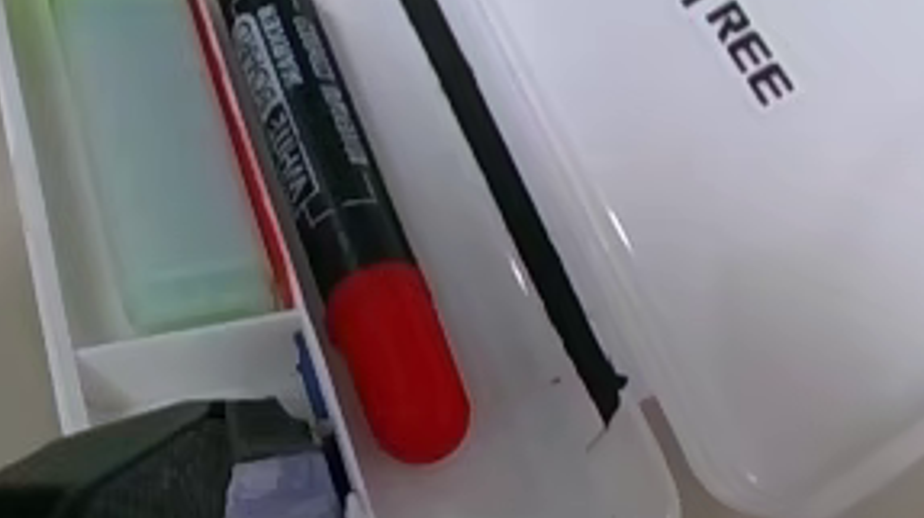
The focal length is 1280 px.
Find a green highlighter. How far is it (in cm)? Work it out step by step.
Position in the image: (169, 181)
Endpoints: (76, 116), (210, 82)
Size in pixels = √((210 − 76)² + (116 − 82)²) = 138 px
Physical size ≈ 2.6 cm
Distance from the camera = focal length × physical size ÷ size in pixels = 1280 × 2.6 ÷ 138 = 24.1 cm
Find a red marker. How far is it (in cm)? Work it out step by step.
Position in the image: (288, 78)
Endpoints: (289, 216), (380, 182)
Size in pixels = √((380 − 289)² + (216 − 182)²) = 97 px
Physical size ≈ 1.7 cm
Distance from the camera = focal length × physical size ÷ size in pixels = 1280 × 1.7 ÷ 97 = 22.4 cm
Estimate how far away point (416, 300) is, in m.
0.221
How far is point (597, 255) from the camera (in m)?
0.239
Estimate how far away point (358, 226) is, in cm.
22.6
